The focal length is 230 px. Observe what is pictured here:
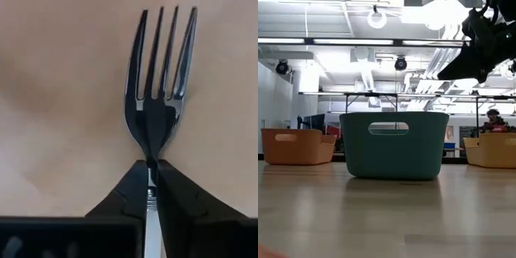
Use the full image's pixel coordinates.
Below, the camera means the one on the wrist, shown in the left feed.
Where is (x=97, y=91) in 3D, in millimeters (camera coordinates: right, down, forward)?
(-12, -14, 89)

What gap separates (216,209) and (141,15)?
2.55 inches

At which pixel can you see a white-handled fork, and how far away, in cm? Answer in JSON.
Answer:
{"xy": [159, 94], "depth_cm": 8.9}

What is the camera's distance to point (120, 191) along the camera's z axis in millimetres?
72

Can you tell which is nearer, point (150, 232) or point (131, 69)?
point (131, 69)

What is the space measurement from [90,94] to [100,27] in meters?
0.024

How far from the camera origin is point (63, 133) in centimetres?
9.7

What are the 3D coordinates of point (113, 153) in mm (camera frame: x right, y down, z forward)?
(-7, 11, 101)

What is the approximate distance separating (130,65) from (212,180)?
0.065 meters

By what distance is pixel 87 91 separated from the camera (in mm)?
89

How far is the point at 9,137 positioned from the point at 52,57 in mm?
39

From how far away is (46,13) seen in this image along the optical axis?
7.8 cm

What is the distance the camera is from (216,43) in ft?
0.267

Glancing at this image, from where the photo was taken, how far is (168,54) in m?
0.082

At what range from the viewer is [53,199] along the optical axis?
4.41 inches

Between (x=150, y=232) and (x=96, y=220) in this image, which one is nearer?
(x=96, y=220)

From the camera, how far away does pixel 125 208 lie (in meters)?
0.062
